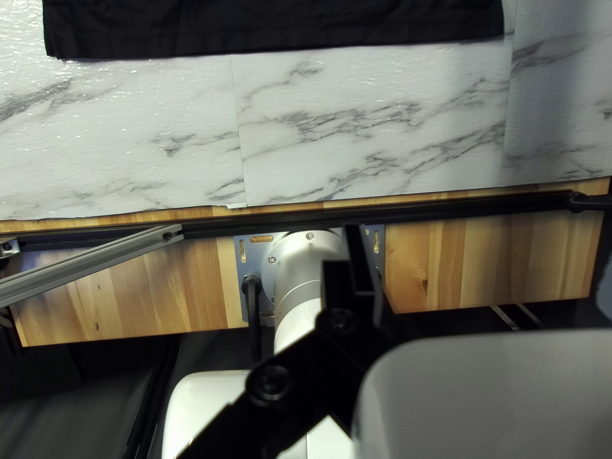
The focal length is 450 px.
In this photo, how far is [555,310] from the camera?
64.4 centimetres

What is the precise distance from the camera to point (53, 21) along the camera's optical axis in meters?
0.45

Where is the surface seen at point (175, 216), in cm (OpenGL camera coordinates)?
(-15.6, 1.5, -53.2)

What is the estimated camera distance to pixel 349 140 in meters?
0.52

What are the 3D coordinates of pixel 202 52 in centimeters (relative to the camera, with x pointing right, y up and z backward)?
(-10.9, 18.6, -47.0)

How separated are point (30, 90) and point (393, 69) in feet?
1.27

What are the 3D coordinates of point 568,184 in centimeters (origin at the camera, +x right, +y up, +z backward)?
(32.2, 5.5, -55.6)

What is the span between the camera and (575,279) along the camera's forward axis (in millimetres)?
605

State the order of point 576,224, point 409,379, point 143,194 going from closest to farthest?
point 409,379 < point 143,194 < point 576,224

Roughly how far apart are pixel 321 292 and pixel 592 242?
405 mm

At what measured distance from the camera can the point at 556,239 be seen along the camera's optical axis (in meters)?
0.58

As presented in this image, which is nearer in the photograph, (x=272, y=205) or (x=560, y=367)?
(x=560, y=367)

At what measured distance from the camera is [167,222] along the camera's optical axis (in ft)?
1.75

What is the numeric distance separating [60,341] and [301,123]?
42.2cm

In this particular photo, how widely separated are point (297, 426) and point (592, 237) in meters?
0.61

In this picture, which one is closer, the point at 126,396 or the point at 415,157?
the point at 415,157

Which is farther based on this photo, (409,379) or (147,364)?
(147,364)

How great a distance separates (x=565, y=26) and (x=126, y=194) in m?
0.52

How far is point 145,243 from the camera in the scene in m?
0.49

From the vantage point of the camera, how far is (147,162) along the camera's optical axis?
505 mm

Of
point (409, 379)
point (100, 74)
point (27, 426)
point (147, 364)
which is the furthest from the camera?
point (147, 364)

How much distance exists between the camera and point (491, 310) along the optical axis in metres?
0.64

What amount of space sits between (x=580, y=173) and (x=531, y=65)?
15.0 cm
